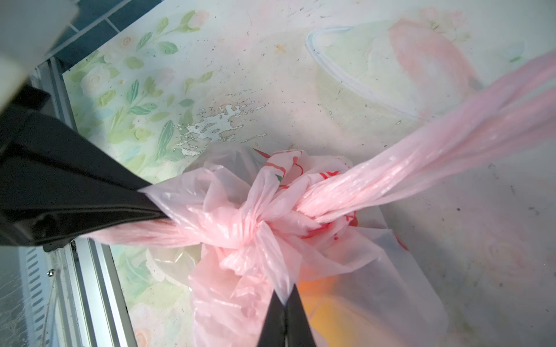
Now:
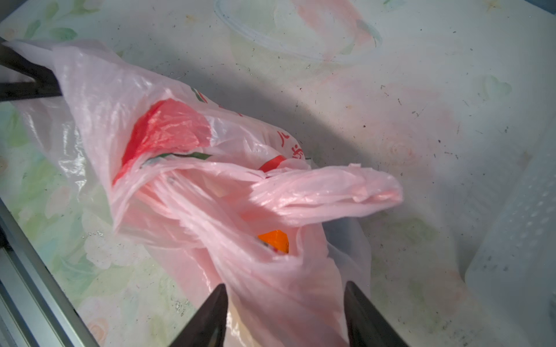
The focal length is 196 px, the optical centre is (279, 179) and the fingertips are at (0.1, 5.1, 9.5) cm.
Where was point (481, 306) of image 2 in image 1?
out of view
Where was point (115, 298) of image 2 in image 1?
[161, 314]
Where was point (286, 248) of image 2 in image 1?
out of view
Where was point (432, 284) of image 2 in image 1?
out of view
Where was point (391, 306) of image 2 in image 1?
out of view
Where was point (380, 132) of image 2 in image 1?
[479, 222]
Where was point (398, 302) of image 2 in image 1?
out of view
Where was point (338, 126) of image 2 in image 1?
[425, 201]
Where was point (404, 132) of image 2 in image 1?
[513, 231]
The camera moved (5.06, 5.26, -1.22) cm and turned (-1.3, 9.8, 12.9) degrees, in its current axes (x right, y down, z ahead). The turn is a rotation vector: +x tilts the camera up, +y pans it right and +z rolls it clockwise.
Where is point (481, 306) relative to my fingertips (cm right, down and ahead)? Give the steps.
Same point in image 1: out of view, so can't triangulate
Depth: about 21.0 cm
Right of the camera: about 21.8 cm
Down from the camera: about 12.9 cm
Offset = (right, down, depth) - fingertips = (21.8, 12.9, 21.0) - (0.1, 5.1, 9.5) = (21.7, 7.8, 11.5) cm
Between the fingers? no
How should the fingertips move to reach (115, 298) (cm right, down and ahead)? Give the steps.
Same point in image 1: (161, 314)
Lens distortion: small
Without the rotation = (161, 314) rotated by (1.3, -9.8, -12.9) degrees = (151, 351)
Shift in y = 351 - 298 = 53 px
Pixels from centre = 351 - 179 = 172 px
Depth = (focal length * move down - pixels from centre * move ahead) / shift = (196 * 5.26 - 172 * (-1.22)) / 53 = (1030.96 - (-209.84)) / 53 = 1240.8 / 53 = 23.4 cm
Right of the camera: about -19.8 cm
Down from the camera: about 13.4 cm
Offset = (right, down, depth) - fingertips = (-19.8, 13.4, 23.4) - (0.1, 5.1, 9.5) = (-19.9, 8.3, 13.9) cm
Between the fingers? no
